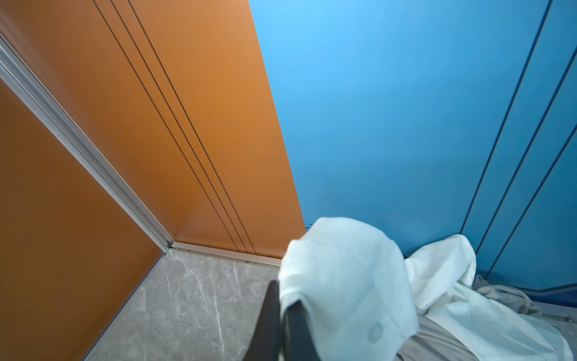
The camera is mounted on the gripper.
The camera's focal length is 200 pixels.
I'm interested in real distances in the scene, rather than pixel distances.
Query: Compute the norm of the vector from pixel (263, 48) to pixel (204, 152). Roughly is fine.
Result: 27cm.
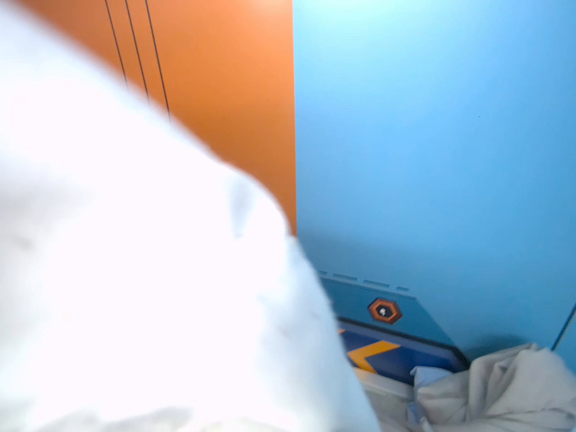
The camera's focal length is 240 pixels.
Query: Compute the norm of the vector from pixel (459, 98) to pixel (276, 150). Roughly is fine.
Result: 20cm.
